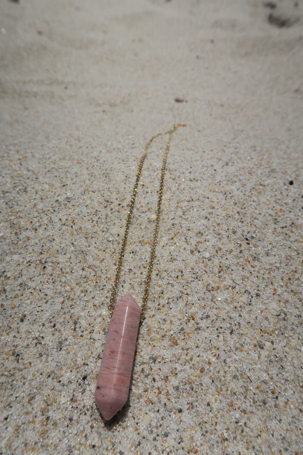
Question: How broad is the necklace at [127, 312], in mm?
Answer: 16

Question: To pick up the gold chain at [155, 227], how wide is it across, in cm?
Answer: 1.8

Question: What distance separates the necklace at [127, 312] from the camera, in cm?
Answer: 15.1

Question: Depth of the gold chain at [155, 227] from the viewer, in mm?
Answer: 187

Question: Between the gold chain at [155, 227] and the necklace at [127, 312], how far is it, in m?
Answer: 0.056

